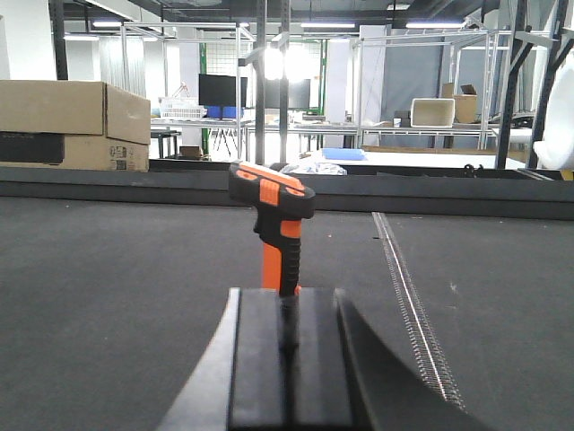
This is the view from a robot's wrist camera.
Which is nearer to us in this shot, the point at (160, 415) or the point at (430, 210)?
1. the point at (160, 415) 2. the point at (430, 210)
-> 1.
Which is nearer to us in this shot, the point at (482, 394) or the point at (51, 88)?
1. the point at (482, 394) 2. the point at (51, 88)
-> 1.
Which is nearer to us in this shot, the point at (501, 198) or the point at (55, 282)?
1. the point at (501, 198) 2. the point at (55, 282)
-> 2.
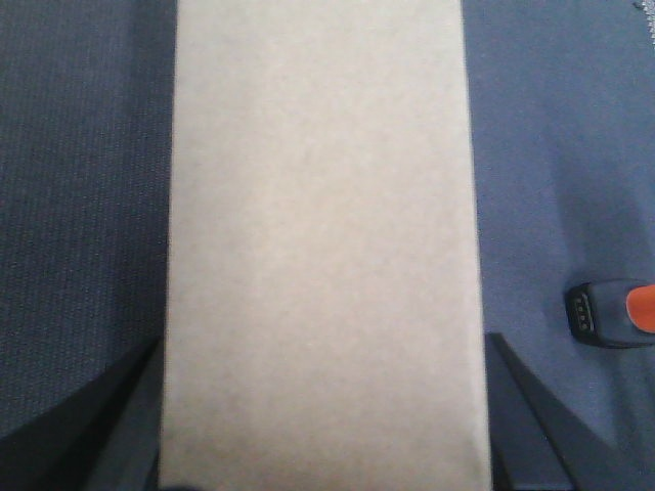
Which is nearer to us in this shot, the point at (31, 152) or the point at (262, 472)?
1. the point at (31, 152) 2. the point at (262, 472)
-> 2.
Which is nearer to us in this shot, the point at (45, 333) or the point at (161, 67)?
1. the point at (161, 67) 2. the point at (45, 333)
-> 2.
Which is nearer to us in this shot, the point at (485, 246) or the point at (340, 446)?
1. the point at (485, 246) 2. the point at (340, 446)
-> 2.
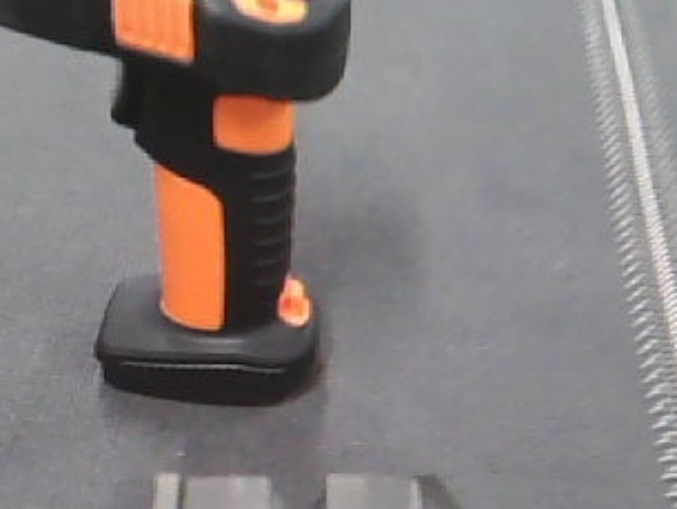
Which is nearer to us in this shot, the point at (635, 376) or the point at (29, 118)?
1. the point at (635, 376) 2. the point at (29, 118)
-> 1.
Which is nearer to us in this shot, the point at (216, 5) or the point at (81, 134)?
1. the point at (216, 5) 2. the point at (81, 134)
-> 1.
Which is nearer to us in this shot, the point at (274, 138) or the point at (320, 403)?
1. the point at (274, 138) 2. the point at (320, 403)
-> 1.
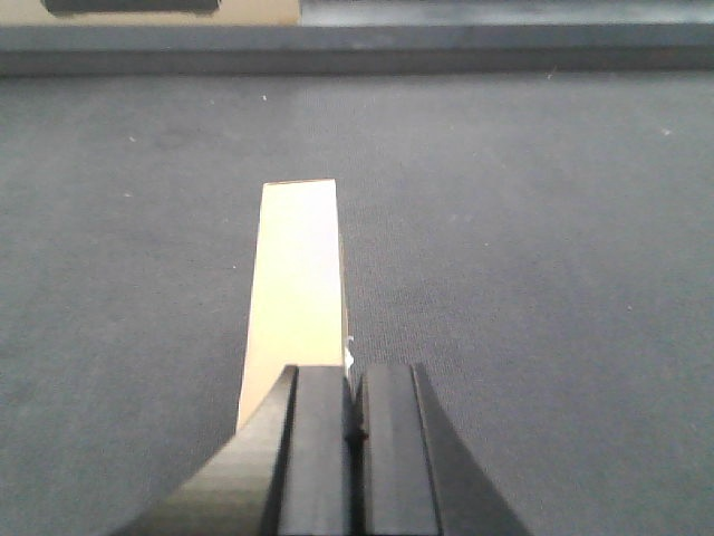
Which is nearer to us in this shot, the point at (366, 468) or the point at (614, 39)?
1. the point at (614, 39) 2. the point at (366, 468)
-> 2.
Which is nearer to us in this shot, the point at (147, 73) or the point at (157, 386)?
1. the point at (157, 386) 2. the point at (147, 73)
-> 1.
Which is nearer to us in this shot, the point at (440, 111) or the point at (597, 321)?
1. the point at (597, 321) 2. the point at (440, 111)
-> 1.
